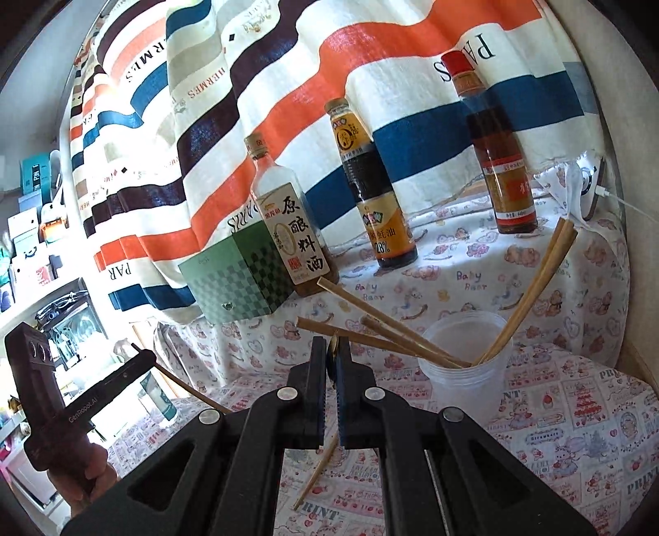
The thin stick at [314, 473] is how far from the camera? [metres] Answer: 0.224
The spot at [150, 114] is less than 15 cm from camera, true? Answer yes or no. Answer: No
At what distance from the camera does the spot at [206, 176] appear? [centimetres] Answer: 40.0
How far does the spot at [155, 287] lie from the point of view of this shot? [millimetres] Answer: 520
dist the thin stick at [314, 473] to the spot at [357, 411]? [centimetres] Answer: 23.6
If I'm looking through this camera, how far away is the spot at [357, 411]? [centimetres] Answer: 7.4
